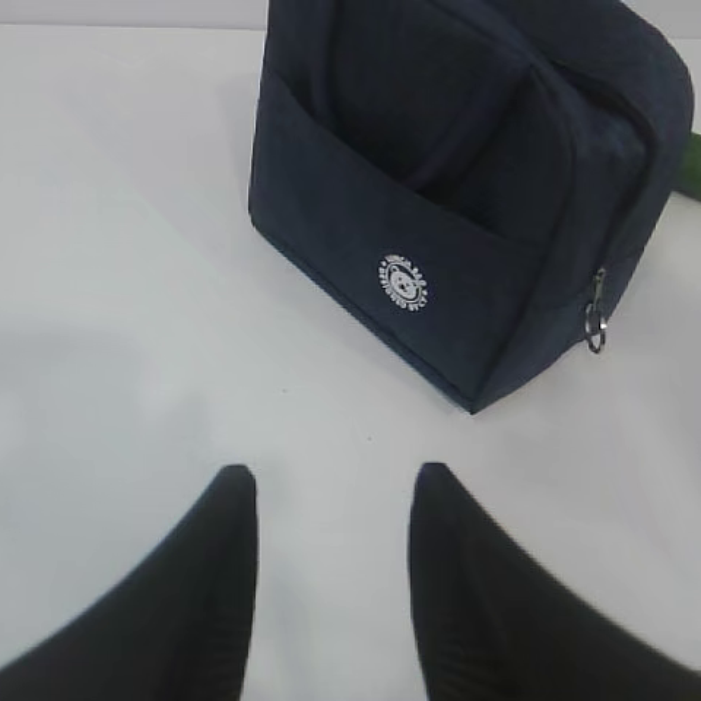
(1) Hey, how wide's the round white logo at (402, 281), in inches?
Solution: Something like 1.3in.
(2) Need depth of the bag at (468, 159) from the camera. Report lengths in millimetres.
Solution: The camera is 323mm from the bag at (468, 159).
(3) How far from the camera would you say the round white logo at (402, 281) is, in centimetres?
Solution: I'd estimate 38.3cm.
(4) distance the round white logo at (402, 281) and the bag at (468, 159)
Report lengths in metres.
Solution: Best guess: 0.082m.
